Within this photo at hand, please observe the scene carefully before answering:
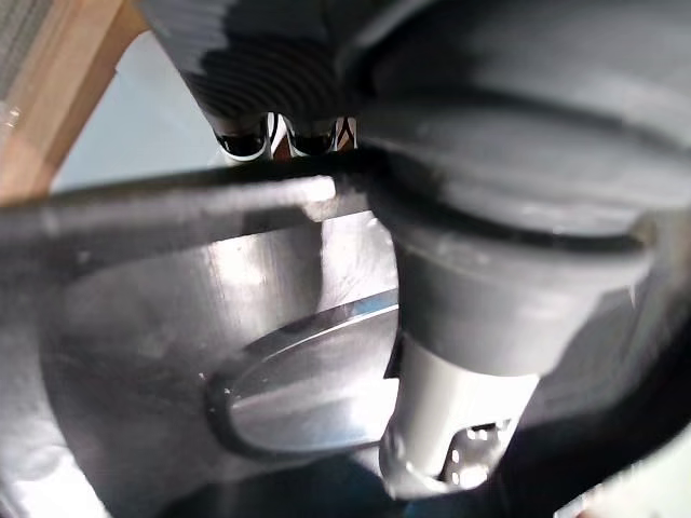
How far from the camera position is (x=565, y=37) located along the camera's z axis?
0.041m

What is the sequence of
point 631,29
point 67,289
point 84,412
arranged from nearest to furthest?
point 631,29 < point 67,289 < point 84,412

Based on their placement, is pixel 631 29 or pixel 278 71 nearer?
pixel 631 29

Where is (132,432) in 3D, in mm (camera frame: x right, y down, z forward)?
(-96, 70, 141)

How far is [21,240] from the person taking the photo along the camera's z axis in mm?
66

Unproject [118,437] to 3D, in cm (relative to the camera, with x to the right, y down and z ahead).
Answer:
(-9.9, 7.0, 13.6)

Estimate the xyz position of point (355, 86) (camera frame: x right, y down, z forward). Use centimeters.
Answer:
(0.0, -3.2, 5.8)

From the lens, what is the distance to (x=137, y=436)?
14.2 cm

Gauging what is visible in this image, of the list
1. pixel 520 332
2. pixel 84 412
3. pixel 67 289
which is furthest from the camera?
pixel 84 412

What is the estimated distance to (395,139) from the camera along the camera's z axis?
51 mm

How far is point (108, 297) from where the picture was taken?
11.2cm

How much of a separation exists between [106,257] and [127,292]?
1.84 inches

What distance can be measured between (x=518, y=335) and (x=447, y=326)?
1.2 centimetres

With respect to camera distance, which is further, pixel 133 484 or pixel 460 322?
pixel 133 484

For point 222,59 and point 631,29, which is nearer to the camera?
point 631,29

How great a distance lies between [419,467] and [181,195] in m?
0.087

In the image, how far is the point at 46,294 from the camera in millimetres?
76

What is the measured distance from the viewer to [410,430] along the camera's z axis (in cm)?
8.0

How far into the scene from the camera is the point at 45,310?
0.084 meters

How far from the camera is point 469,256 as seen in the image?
5.1cm

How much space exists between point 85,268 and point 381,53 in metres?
0.078

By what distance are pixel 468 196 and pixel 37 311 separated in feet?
0.347

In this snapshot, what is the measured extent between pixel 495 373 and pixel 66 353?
0.142m
